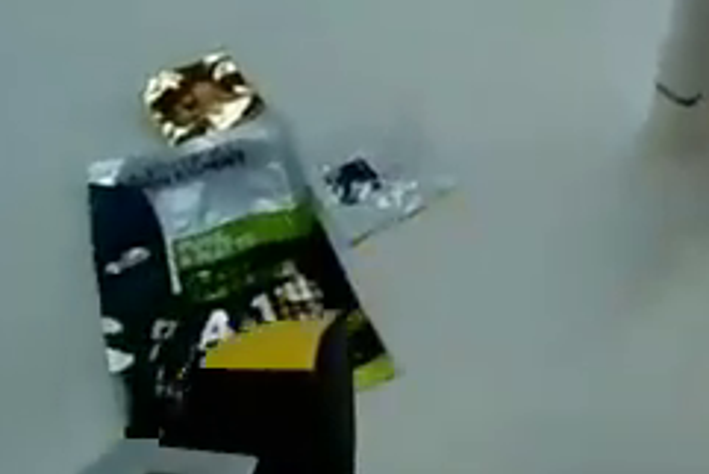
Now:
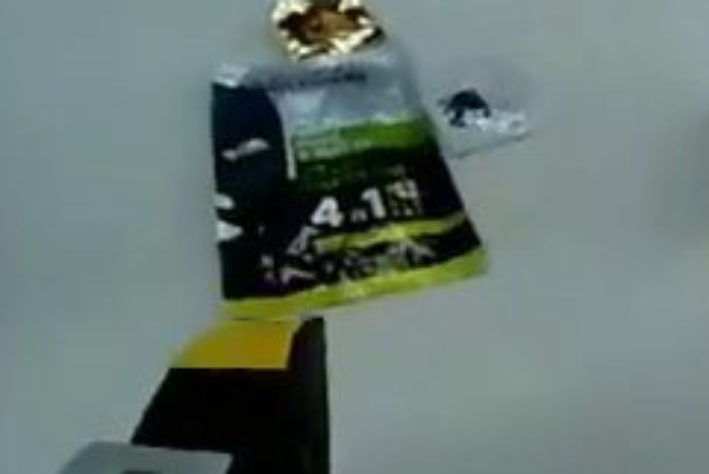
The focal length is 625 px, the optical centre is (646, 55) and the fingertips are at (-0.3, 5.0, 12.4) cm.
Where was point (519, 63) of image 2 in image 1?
[412, 121]
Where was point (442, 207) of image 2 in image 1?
[338, 308]
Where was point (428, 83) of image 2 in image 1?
[312, 157]
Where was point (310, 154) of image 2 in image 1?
[193, 259]
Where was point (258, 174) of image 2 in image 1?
[142, 288]
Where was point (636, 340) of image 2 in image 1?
[573, 435]
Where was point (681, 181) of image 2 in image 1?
[606, 234]
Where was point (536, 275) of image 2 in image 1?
[452, 371]
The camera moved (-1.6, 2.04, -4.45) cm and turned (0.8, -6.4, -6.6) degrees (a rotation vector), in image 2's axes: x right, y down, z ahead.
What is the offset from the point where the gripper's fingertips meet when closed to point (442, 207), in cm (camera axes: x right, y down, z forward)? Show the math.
Match in image 1: (338, 308)
Lens distortion: too large to triangulate
Estimated depth ≈ 26.8 cm
Right of the camera ≈ -9.3 cm
Down from the camera ≈ 6.9 cm
Offset = (right, down, depth) - fingertips = (-9.3, 6.9, 26.8) - (-0.3, 5.0, 12.4) = (-9.0, 1.9, 14.4) cm
Would the fingertips close on that exact spot? no
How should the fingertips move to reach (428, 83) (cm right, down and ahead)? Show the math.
Match in image 1: (312, 157)
Lens distortion: too large to triangulate
Estimated depth ≈ 33.4 cm
Right of the camera ≈ -12.2 cm
Down from the camera ≈ 1.6 cm
Offset = (right, down, depth) - fingertips = (-12.2, 1.6, 33.4) - (-0.3, 5.0, 12.4) = (-11.9, -3.4, 21.0) cm
Would the fingertips close on that exact spot? no
